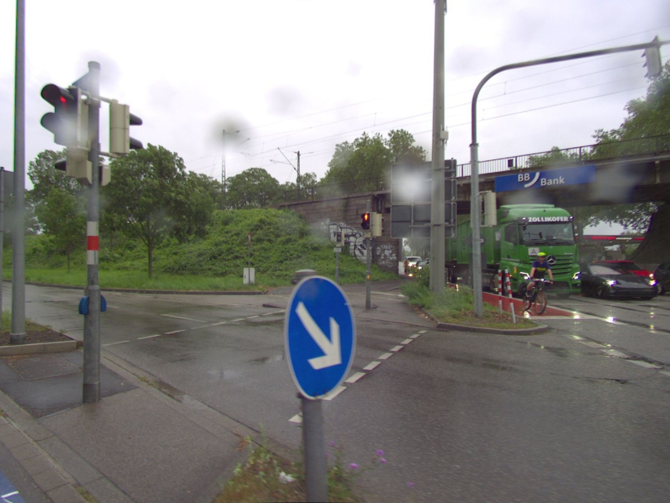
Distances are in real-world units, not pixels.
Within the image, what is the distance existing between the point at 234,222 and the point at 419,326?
28.1 meters

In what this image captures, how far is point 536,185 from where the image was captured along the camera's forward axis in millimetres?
24437

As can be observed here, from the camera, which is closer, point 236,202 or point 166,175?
point 166,175

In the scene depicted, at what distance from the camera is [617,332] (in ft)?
30.4

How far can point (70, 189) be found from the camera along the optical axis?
163ft

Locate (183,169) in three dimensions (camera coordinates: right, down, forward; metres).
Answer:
(-9.58, -4.98, 25.69)

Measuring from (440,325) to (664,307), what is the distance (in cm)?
967

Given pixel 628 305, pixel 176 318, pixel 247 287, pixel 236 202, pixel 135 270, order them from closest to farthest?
pixel 176 318 → pixel 628 305 → pixel 247 287 → pixel 135 270 → pixel 236 202

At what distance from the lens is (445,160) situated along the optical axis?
1413cm

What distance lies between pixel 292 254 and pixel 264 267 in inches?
101

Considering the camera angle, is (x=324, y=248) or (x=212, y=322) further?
(x=324, y=248)

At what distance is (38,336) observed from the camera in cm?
735

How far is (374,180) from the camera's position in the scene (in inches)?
2552

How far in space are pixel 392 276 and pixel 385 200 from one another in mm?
5926

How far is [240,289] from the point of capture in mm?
21101

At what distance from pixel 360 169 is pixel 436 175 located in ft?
168

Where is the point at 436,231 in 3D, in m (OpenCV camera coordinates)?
(3.29, -0.65, 13.90)

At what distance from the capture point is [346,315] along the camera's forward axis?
12.1 meters

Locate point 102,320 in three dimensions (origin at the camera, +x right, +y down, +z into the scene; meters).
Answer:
(-6.22, 1.79, 10.79)

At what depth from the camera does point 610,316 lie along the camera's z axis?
1211 cm

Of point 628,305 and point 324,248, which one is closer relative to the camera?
point 628,305

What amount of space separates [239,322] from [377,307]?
5.72 meters

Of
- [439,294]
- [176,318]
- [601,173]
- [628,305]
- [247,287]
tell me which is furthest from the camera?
[601,173]
